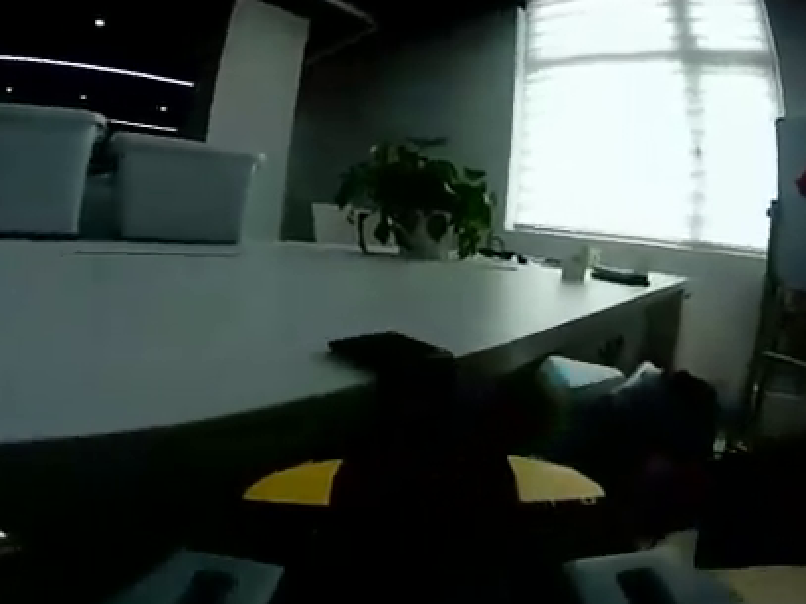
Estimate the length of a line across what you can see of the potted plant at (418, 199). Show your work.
Actual size ≈ 41.8 cm
Edge pixels: (335, 199), (492, 199)
Size in pixels = 492 − 335 = 157 px
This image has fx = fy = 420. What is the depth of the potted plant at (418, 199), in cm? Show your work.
Distance from the camera = focal length × actual size ÷ size in pixels = 420 × 41.8 ÷ 157 = 111.8 cm
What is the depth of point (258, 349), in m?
0.210
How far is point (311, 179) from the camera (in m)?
4.467
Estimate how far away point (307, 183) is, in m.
4.499
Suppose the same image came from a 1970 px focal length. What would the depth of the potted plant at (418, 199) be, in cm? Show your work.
Distance from the camera = focal length × actual size ÷ size in pixels = 1970 × 41.8 ÷ 157 = 524.5 cm
